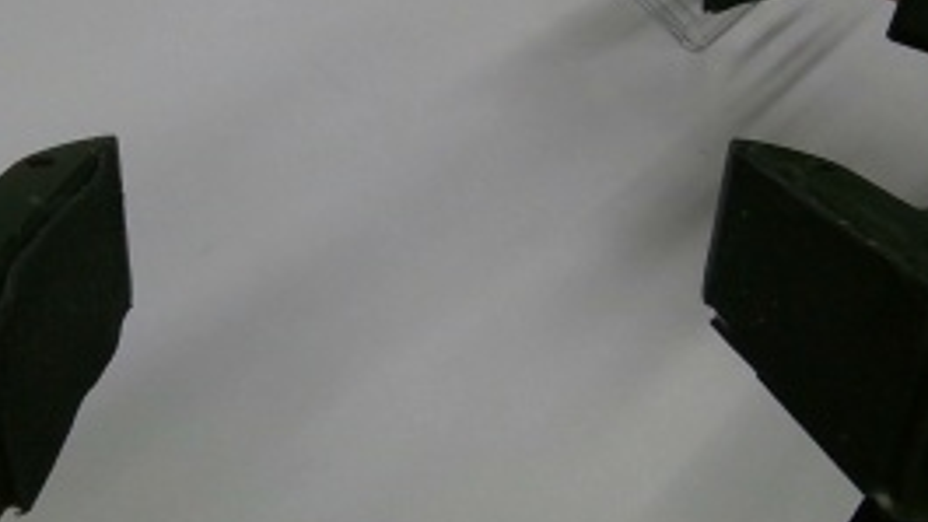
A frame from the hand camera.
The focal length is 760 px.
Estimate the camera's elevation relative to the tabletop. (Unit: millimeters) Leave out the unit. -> 227
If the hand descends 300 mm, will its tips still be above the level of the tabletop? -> No.
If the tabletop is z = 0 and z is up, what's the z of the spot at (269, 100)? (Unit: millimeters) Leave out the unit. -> 0
